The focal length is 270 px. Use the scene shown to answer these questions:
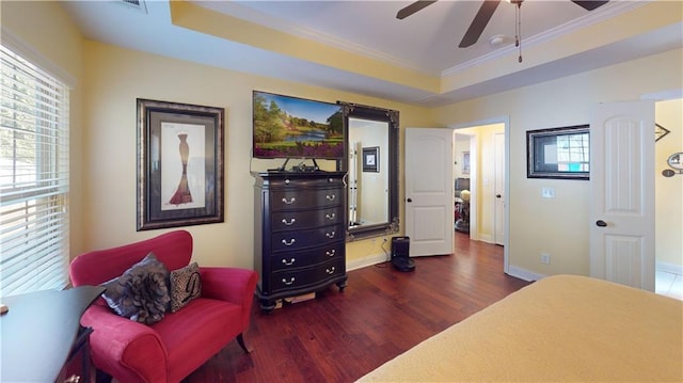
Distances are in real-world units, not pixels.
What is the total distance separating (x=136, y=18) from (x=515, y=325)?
2.97 m

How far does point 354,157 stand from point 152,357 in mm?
3055

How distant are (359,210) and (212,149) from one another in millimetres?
2070

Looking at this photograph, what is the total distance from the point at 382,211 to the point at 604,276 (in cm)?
251

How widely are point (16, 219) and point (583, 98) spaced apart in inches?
186

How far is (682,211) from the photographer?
361cm

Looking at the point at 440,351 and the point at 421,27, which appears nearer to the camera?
the point at 440,351

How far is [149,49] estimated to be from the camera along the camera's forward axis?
2.44 metres

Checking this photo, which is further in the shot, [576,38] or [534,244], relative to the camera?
[534,244]

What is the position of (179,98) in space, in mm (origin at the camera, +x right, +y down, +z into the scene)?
(-1552, -891, 2635)

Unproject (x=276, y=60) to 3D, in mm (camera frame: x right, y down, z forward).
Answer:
(-626, -1273, 2662)

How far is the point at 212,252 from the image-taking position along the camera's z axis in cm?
283

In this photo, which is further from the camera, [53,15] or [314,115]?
[314,115]

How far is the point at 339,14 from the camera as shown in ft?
7.71

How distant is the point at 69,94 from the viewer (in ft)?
6.63

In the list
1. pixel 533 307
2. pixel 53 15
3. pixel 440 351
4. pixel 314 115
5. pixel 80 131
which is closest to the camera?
pixel 440 351

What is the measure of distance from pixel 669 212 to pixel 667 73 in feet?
7.82

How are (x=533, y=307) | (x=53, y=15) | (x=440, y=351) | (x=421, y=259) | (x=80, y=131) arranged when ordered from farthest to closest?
(x=421, y=259), (x=80, y=131), (x=53, y=15), (x=533, y=307), (x=440, y=351)

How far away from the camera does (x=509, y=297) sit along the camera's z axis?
1.45 metres

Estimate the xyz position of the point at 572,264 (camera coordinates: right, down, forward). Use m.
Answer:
(2.64, 0.83, 3.13)

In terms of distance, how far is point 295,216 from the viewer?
2.71 metres

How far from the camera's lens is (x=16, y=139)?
1.45 m

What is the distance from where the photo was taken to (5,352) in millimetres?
757
